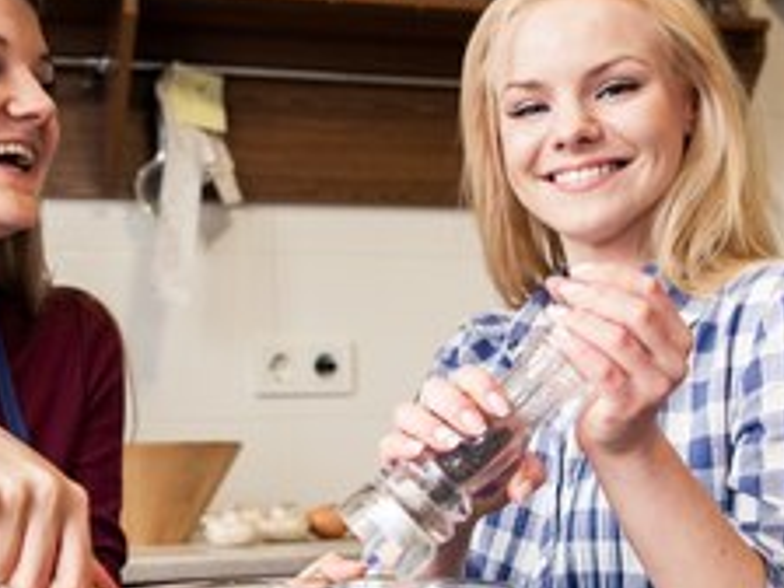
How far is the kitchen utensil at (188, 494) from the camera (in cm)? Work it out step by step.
Edge pixels: (124, 451), (241, 451)
Actual size ≈ 18.7 cm
Size in pixels = 241 - 124 = 117 px
Focal length ≈ 1440 px
Depth = focal length × actual size / size in pixels = 1440 × 18.7 / 117 = 230.2 cm
